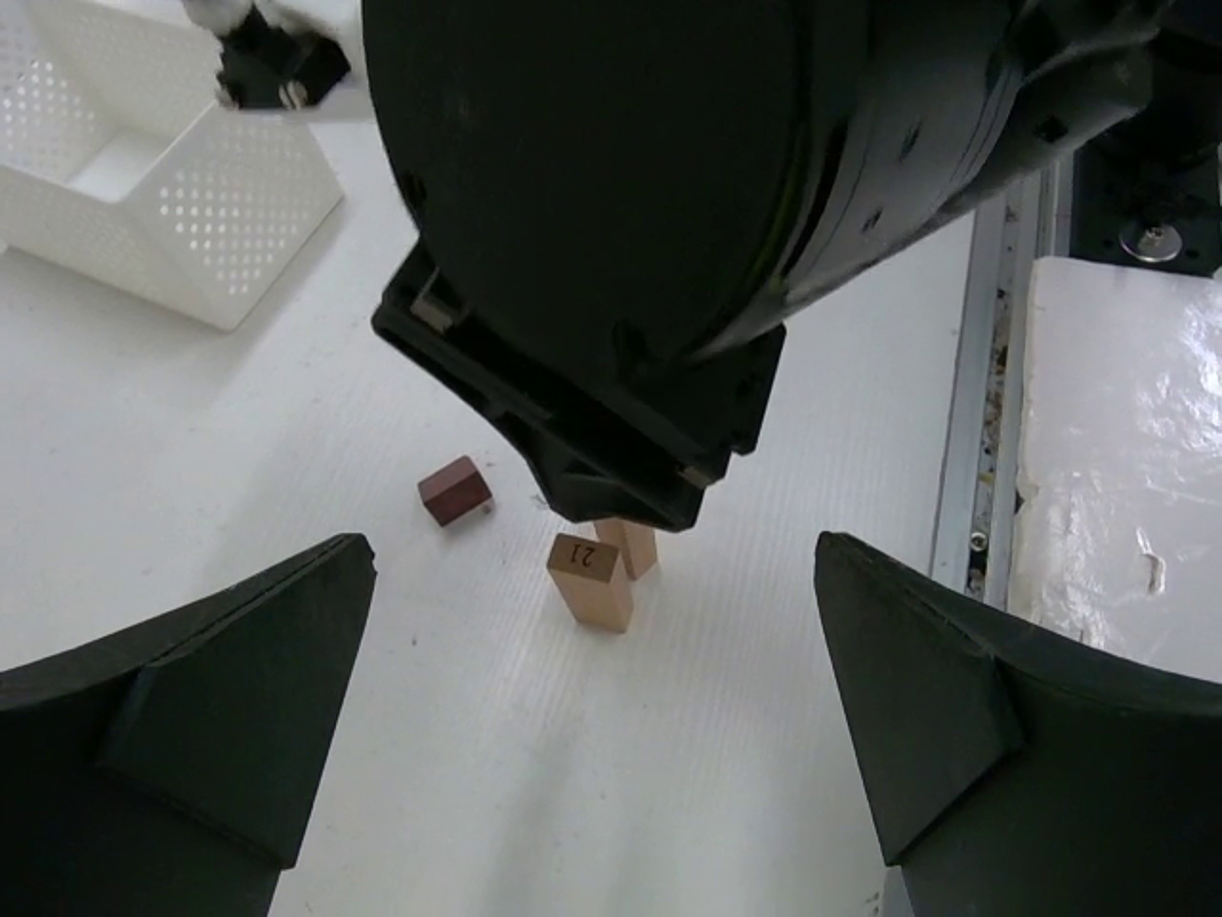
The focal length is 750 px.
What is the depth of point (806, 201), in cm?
7.9
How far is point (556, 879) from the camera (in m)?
0.292
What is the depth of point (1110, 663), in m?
0.081
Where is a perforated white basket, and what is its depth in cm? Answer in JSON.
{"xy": [176, 199], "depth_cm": 36.8}
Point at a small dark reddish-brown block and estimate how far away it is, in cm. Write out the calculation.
Position in the image: (451, 491)
Endpoints: (425, 507), (482, 479)
Span in the image = √((482 - 425)² + (507 - 479)²) = 64 px
True span ≈ 2.9 cm
Depth = focal length × true span / span in the image = 750 × 2.9 / 64 = 34.0 cm
